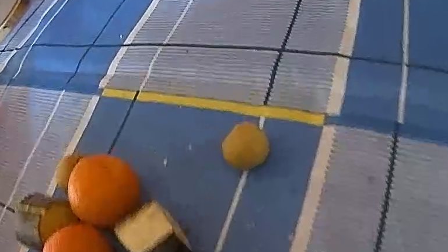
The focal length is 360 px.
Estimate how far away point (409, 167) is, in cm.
17.1
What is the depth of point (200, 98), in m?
0.227
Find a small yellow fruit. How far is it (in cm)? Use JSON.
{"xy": [246, 147], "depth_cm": 18.5}
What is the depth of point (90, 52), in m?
0.284
